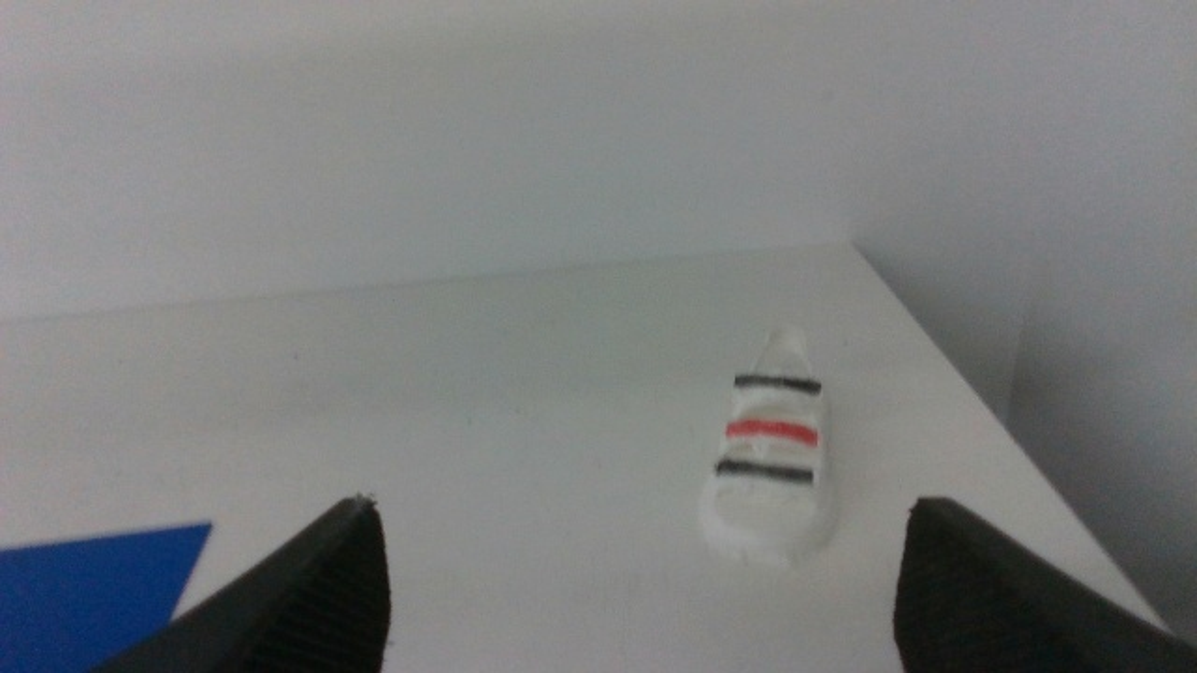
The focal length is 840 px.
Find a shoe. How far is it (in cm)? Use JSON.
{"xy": [767, 458], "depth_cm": 36.8}
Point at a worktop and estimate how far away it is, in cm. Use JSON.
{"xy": [468, 412], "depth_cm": 47.7}
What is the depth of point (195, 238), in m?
0.626
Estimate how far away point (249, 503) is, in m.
0.419
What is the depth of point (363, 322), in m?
0.594
